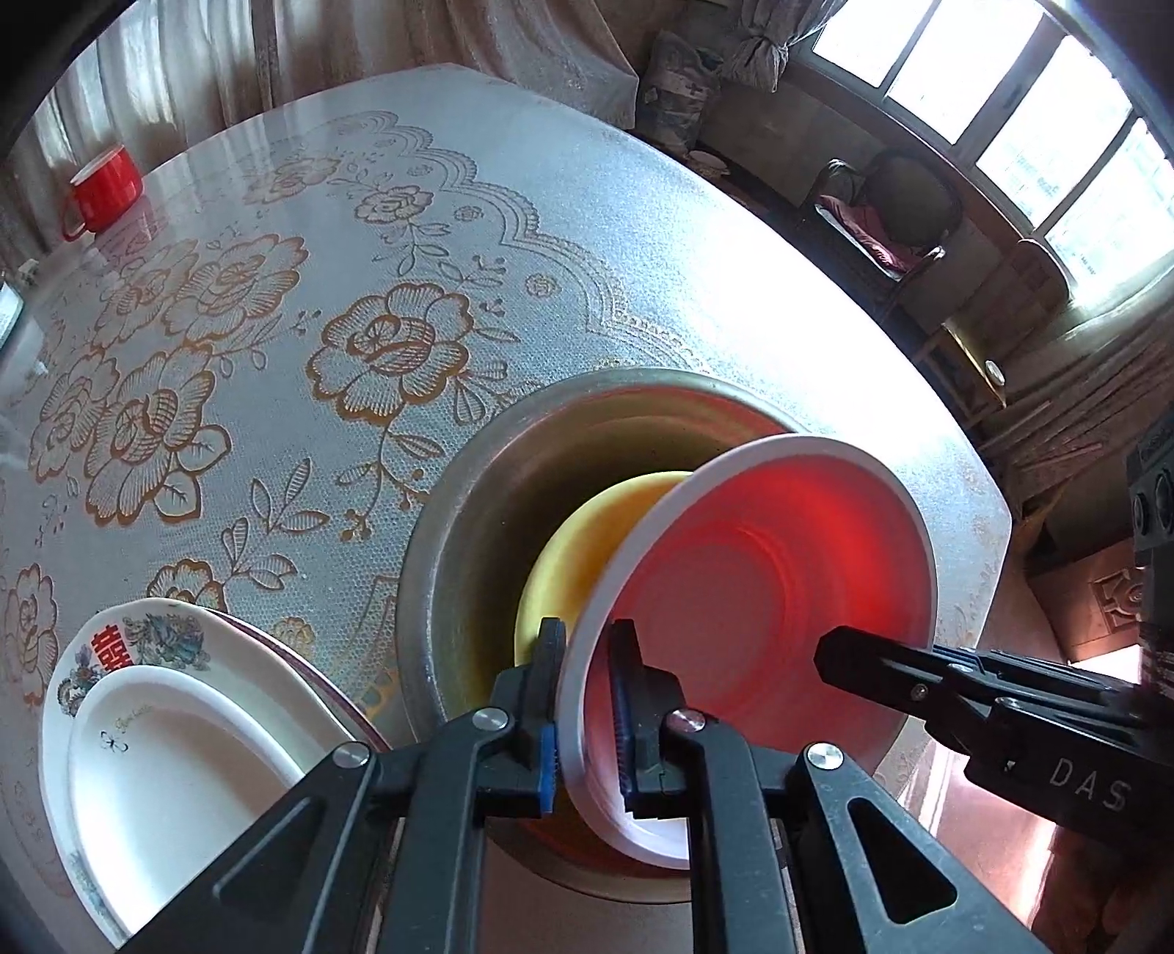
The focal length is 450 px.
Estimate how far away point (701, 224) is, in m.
0.294
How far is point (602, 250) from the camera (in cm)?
25.4
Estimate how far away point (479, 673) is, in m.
0.124
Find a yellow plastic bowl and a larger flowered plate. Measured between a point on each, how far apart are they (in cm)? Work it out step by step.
Yellow plastic bowl: pixel (569, 568), depth: about 13.2 cm
Larger flowered plate: pixel (303, 720), depth: about 10.4 cm
Difference across the image: about 9.0 cm
Depth difference = 13.2 - 10.4 = 2.8 cm
Straight-line distance = sqrt(difference across the image^2 + depth difference^2) = sqrt(9.0^2 + 2.8^2) = 9.4 cm
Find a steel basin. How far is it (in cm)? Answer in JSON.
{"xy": [588, 432], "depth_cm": 15.0}
